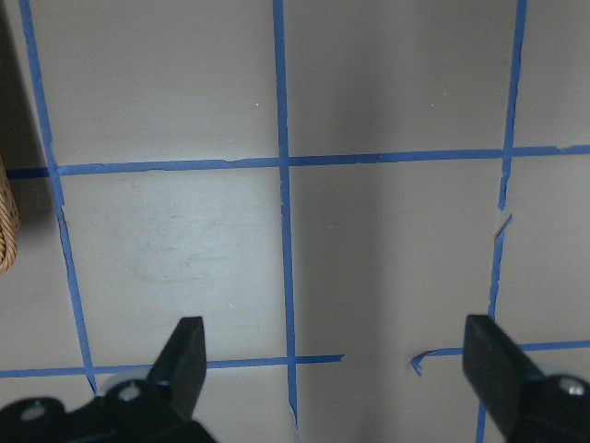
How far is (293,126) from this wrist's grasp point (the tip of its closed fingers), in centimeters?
31.5

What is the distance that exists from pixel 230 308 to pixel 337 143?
22.1 cm

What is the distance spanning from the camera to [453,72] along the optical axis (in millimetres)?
437

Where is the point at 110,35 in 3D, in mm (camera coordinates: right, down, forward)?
(-185, -177, 413)

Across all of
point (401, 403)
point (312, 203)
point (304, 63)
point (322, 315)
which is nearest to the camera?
point (304, 63)

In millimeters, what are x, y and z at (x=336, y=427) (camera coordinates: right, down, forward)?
(43, 262, 543)

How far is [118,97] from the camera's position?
0.428 meters

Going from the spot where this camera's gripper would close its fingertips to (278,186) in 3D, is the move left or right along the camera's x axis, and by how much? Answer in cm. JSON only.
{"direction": "left", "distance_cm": 3.7}

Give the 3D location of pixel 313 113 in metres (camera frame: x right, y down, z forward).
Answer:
(0.012, -0.109, 0.441)

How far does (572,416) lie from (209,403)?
0.503m

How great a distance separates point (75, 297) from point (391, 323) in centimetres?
36.2

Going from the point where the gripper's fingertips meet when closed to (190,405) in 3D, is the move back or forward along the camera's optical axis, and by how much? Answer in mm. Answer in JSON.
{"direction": "back", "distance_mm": 34}

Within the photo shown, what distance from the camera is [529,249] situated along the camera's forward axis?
0.491 metres

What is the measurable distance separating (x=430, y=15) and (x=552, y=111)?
164mm

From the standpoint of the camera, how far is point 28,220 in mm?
456

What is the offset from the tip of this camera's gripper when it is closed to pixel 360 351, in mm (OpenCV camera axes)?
(58, 118, 357)

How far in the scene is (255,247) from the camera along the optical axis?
476mm

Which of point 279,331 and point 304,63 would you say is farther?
point 279,331

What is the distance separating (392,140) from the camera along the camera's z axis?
17.80 inches

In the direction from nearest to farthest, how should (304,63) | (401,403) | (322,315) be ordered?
(304,63)
(322,315)
(401,403)

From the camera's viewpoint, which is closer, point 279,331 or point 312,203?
point 312,203

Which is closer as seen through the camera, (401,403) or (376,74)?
(376,74)

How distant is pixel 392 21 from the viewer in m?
0.422

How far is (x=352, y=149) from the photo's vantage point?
45.2cm

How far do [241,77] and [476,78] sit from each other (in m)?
0.238

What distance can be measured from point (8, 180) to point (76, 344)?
197 mm

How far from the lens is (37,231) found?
1.509ft
